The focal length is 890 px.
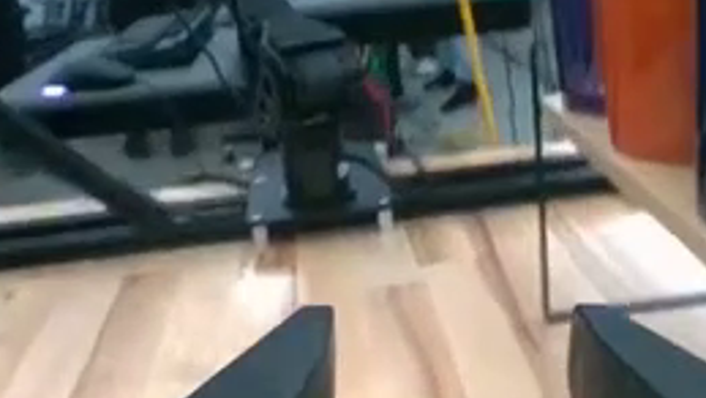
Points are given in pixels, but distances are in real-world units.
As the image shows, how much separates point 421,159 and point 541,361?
0.394m

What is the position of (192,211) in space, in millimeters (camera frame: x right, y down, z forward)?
(-138, 10, 771)

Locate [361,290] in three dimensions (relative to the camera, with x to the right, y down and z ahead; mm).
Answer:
(7, 63, 619)

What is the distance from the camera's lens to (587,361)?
0.098 metres

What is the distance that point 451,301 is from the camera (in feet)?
1.918

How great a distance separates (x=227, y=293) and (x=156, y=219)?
147 millimetres

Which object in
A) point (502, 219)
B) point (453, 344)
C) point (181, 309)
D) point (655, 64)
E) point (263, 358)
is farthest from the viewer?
point (502, 219)

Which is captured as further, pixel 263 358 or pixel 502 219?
pixel 502 219

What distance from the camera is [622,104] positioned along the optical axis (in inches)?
14.72

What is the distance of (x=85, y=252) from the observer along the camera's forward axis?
74.9 centimetres

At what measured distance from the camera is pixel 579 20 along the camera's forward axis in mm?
425

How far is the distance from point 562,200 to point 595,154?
363 mm

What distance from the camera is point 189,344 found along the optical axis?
0.566 meters

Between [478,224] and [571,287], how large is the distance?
13.5 cm

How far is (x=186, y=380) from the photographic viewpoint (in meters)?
0.524

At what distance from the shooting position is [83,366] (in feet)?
1.812

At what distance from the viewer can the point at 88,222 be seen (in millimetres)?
767

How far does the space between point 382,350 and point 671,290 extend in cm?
19.9

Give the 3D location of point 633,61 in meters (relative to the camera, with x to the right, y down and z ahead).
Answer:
(0.117, -0.057, 0.362)

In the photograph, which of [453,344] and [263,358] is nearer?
[263,358]

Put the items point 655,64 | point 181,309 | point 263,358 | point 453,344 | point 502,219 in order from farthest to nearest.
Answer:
1. point 502,219
2. point 181,309
3. point 453,344
4. point 655,64
5. point 263,358

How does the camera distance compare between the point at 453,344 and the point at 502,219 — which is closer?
the point at 453,344

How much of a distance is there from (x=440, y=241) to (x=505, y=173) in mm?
143
